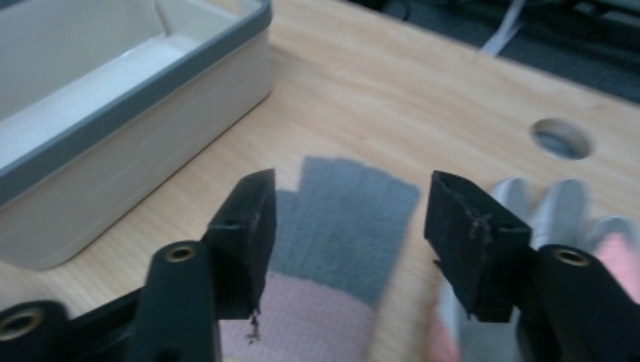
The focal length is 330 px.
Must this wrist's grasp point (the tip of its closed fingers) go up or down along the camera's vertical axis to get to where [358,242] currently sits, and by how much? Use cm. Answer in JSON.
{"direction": "down", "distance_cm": 3.5}

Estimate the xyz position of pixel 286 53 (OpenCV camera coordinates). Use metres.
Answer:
(-0.037, -0.140, 0.361)

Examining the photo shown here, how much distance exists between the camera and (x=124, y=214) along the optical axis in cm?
24.4

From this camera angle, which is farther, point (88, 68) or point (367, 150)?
point (88, 68)

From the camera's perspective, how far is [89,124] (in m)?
0.178

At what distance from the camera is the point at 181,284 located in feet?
0.192

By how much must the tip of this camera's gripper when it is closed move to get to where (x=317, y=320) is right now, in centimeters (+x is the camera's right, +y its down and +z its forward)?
(-1.0, 7.4, 7.6)

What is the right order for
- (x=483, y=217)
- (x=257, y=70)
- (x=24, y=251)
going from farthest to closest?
(x=257, y=70)
(x=24, y=251)
(x=483, y=217)

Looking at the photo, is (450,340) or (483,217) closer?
(483,217)

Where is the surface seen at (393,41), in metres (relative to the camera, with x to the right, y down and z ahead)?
(0.085, -0.160, 0.376)

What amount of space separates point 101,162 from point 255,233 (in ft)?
0.570

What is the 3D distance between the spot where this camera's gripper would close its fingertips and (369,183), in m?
0.141

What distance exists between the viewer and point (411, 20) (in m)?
1.509

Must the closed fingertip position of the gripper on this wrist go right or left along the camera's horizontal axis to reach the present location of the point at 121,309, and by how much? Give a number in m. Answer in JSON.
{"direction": "left", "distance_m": 0.046}

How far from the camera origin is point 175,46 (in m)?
0.368

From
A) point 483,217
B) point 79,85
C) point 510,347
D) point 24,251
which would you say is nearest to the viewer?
point 483,217

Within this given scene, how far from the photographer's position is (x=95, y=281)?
216 millimetres

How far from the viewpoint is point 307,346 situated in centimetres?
18.3

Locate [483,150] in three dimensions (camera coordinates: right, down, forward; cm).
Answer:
(14.2, -2.6, 28.2)

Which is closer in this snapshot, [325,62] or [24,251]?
[24,251]

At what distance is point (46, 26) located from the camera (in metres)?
0.294

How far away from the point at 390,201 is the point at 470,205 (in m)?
0.165

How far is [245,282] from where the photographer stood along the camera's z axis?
0.072 meters

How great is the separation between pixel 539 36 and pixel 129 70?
5.484 feet

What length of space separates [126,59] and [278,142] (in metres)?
0.210

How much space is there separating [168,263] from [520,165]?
11.34 inches

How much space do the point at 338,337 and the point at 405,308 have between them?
0.050 metres
